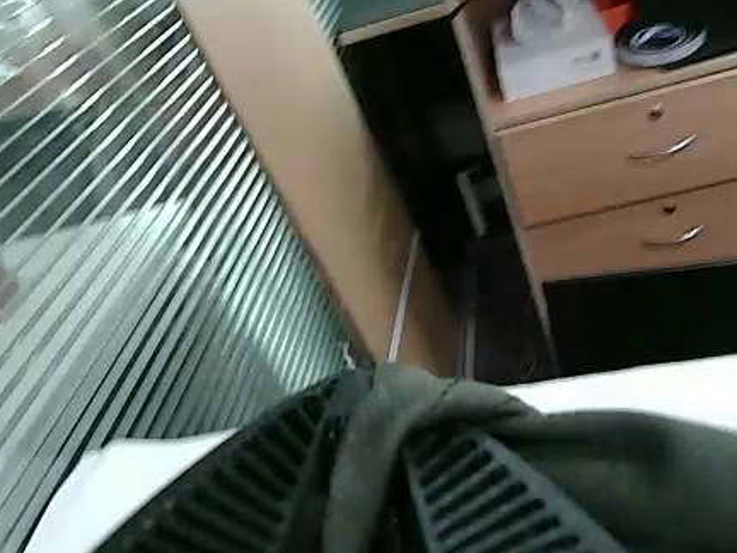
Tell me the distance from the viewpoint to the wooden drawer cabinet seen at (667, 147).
Estimated at 130 centimetres.
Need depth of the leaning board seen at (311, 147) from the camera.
Around 147 centimetres.
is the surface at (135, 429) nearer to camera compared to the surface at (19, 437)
No
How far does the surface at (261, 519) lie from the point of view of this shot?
I'd estimate 10 centimetres.
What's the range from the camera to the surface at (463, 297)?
It's 203 centimetres away.
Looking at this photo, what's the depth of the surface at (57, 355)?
The depth is 81 centimetres.
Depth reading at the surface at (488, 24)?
157 centimetres or so.
